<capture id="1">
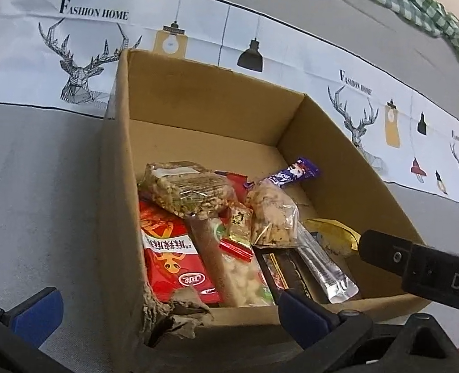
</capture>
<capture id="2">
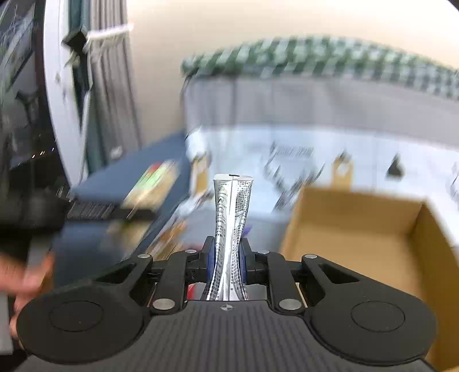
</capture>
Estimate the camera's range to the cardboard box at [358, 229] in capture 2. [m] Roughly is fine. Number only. 0.39
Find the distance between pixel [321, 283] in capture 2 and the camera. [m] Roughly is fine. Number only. 0.07
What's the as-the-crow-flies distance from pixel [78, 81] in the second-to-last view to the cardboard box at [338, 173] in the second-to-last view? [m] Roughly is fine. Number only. 0.45
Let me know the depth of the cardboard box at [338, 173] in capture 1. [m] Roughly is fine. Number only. 0.42
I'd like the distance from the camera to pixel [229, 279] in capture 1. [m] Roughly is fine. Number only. 0.27
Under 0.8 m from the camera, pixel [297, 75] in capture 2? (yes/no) Yes
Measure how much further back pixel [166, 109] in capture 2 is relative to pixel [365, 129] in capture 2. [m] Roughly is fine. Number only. 0.44
